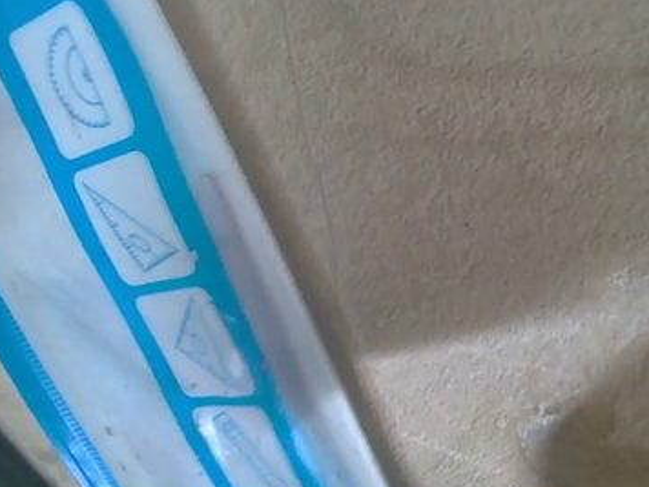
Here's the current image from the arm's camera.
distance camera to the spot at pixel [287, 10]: 2.9 inches
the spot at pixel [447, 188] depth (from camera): 2.9 inches
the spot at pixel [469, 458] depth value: 3.7 inches
